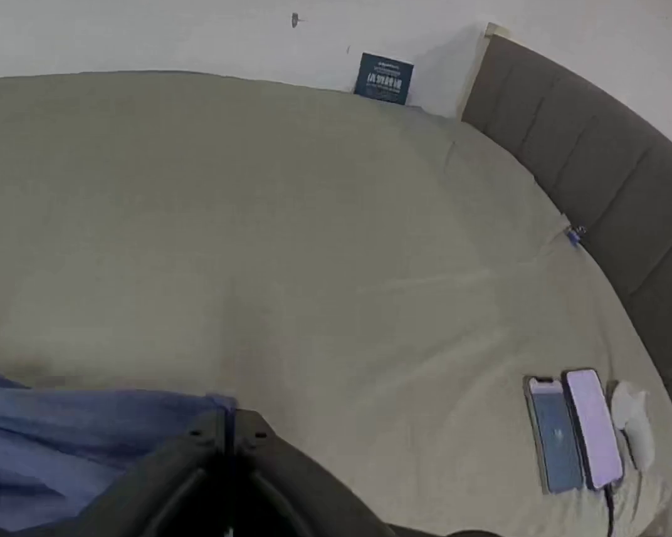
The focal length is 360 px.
How far from the surface at (447, 202) is the surface at (254, 161) (centimeters)?
Approx. 33.3 centimeters
How far from the surface at (167, 458) is the surface at (247, 118) (centimeters)?
Approx. 69.6 centimeters
How far from the surface at (178, 82) is the surface at (303, 197) (centimeters)?
Approx. 57.3 centimeters
How far does the surface at (62, 239) lie from the point of view of this shot (centimeters)?
Approx. 32.1 centimeters
